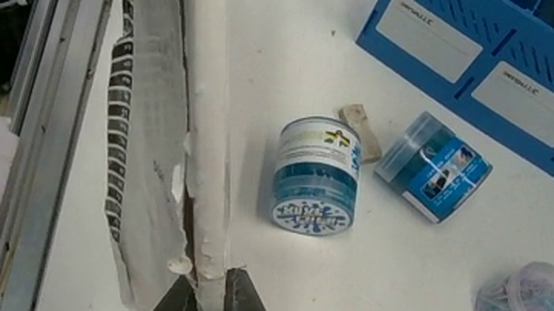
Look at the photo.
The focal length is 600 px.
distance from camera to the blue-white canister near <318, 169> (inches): 17
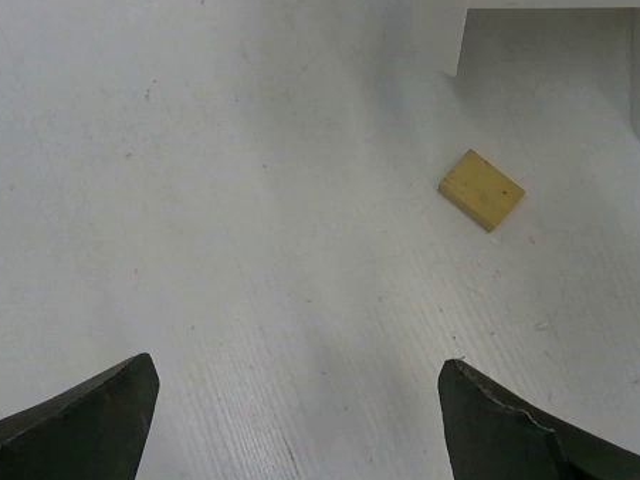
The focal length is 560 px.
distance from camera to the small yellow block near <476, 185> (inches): 10
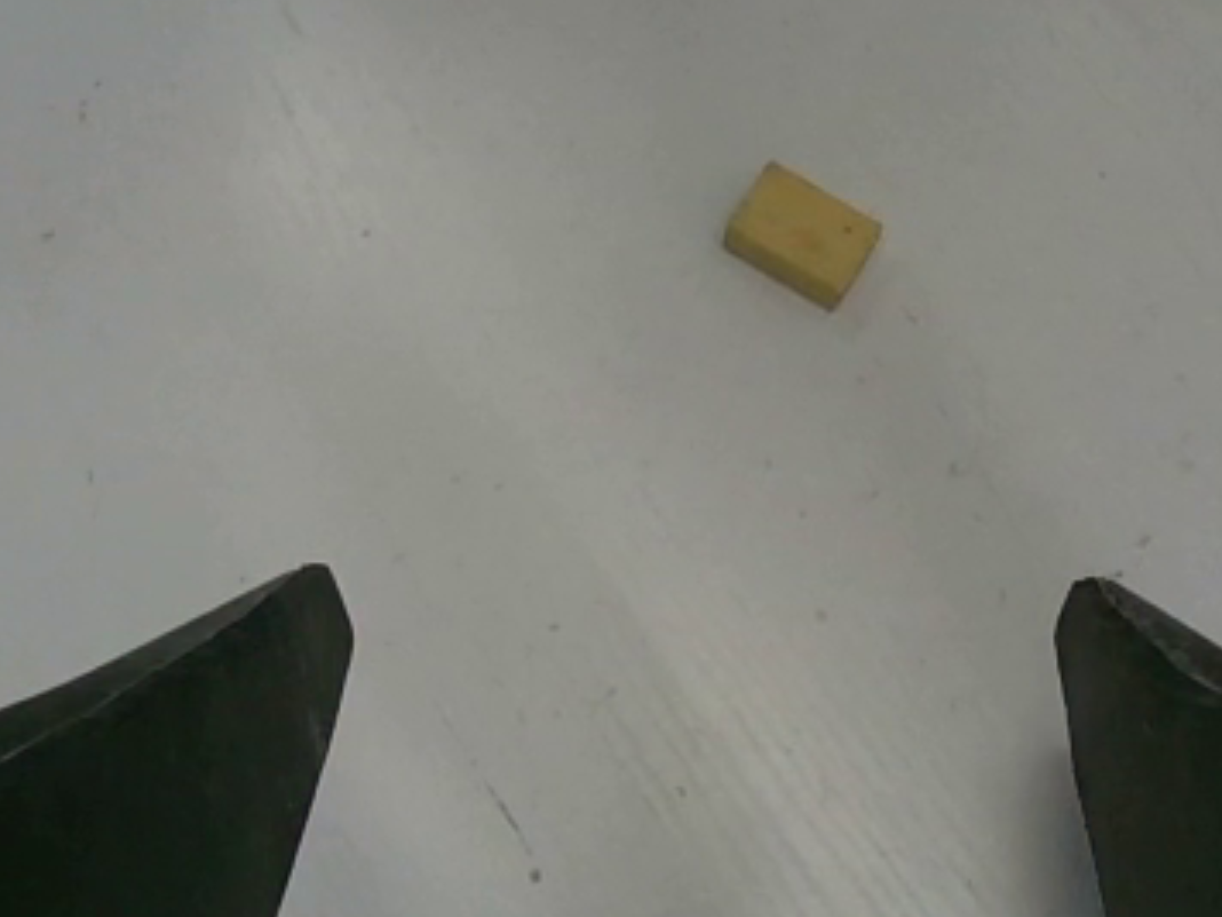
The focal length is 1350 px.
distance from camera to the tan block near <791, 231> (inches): 13
